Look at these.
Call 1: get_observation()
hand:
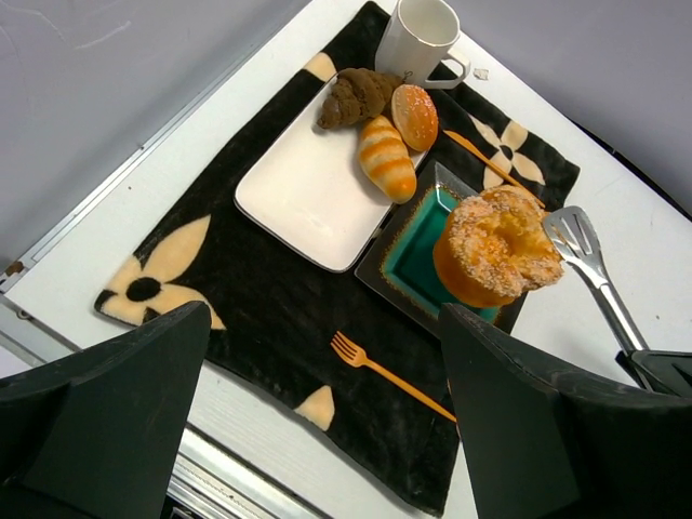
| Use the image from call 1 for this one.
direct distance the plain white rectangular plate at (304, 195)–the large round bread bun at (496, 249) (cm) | 22.2 |
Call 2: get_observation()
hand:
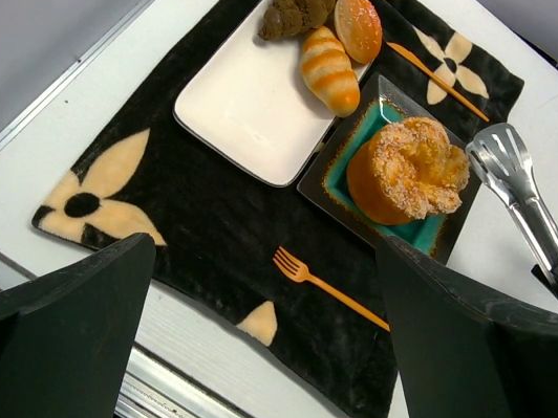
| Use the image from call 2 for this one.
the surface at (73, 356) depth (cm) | 9.6 |
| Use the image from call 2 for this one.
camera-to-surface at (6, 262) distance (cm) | 39.1 |
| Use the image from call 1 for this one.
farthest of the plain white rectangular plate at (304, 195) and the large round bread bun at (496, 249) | plain white rectangular plate |
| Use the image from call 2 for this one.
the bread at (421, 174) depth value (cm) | 46.7 |
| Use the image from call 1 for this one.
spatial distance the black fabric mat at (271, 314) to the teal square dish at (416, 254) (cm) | 19.9 |
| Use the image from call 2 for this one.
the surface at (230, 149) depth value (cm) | 44.4 |
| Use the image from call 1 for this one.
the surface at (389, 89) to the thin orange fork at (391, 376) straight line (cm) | 34.6 |
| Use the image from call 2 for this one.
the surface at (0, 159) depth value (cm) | 40.3 |
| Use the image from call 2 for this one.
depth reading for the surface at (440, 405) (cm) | 9.4 |
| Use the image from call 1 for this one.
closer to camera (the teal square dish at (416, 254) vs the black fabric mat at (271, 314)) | black fabric mat |
